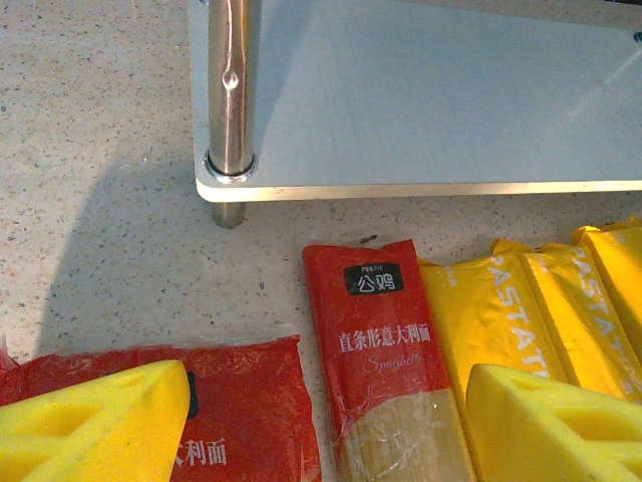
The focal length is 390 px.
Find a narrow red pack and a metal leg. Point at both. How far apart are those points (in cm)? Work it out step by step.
Narrow red pack: pixel (393, 411), depth ≈ 22.6 cm
Metal leg: pixel (226, 213), depth ≈ 27.0 cm
Gap across the image ≈ 15.9 cm
Depth gap = 27.0 - 22.6 = 4.4 cm
Distance = √(gap across the image² + depth gap²) = √(15.9² + 4.4²) = 16.5 cm
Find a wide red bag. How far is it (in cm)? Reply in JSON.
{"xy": [248, 431], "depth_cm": 20.1}
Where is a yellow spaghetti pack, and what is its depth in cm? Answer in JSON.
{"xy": [589, 340], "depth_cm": 27.3}
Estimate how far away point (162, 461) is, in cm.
8.1
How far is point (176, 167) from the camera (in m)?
0.30
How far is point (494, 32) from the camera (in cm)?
36.5
